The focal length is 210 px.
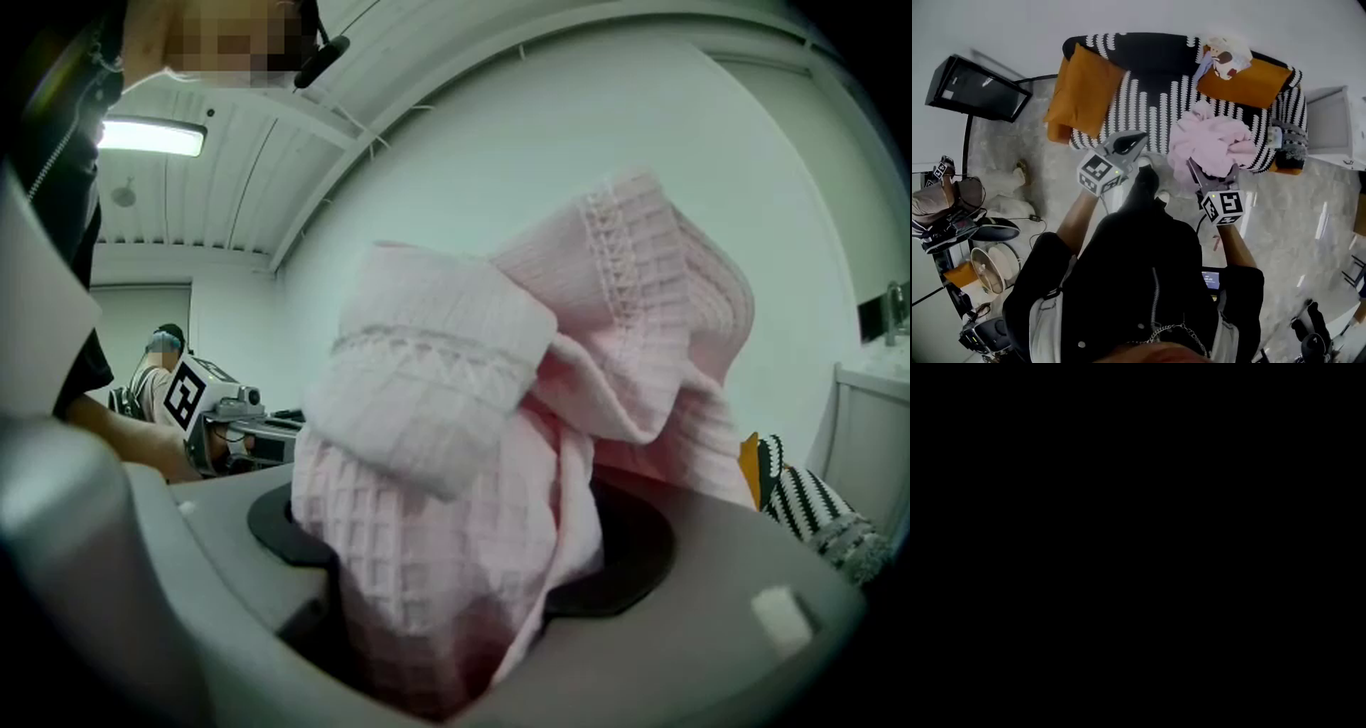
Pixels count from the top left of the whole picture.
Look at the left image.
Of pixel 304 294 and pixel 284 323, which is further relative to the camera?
pixel 284 323

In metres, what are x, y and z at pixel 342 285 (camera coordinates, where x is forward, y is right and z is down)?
(1.368, -0.804, -0.525)

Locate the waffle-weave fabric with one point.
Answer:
(456, 484)

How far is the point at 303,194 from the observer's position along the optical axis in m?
1.302

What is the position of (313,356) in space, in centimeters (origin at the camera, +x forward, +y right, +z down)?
(169.0, -125.4, -4.1)

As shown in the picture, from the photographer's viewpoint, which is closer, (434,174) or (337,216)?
(434,174)

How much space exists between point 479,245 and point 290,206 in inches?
74.47

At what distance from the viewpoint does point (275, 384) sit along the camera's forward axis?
191.1 centimetres

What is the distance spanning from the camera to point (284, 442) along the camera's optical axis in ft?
0.540

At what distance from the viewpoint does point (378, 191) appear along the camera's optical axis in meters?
1.110

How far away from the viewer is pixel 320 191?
1.232 metres

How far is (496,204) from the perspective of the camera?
0.756 m

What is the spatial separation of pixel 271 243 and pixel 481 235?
8.203 ft

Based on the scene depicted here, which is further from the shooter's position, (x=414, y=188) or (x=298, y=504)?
(x=414, y=188)

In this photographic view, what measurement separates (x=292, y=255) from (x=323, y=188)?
1060mm

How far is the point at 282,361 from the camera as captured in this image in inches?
79.42

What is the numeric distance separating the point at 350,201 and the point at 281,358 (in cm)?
179.8

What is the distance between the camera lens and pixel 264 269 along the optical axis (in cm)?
196.0
